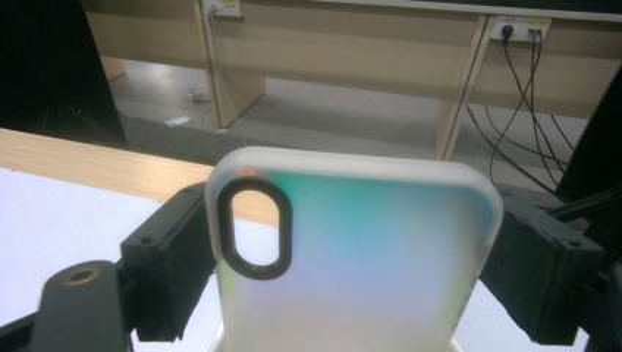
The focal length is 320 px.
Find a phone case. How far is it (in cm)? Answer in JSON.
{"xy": [389, 223], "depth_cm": 7.5}
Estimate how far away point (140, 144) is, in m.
1.650
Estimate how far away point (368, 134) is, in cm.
179.9
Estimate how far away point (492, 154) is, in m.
1.646
